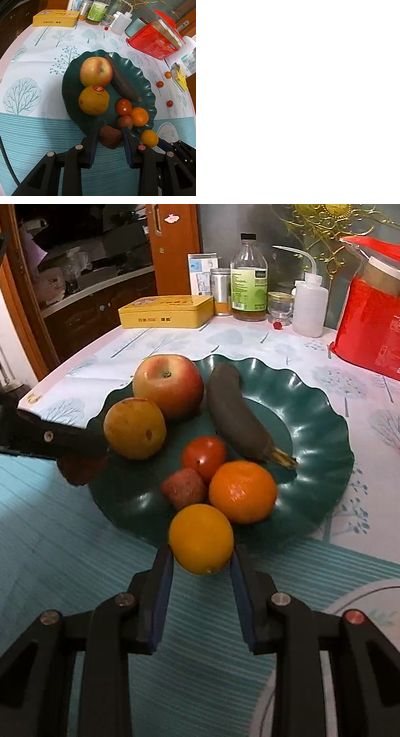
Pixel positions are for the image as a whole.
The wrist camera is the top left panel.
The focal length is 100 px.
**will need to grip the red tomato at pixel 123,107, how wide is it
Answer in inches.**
1.4 inches

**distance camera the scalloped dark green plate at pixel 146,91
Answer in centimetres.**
26.5 centimetres

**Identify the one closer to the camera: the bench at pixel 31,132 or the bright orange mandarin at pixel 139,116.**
The bench

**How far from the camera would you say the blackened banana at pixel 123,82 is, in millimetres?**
202 millimetres

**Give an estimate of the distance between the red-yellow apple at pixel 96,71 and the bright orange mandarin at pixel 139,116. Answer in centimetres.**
12.3 centimetres

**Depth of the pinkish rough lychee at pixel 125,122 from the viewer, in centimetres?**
17.6 centimetres

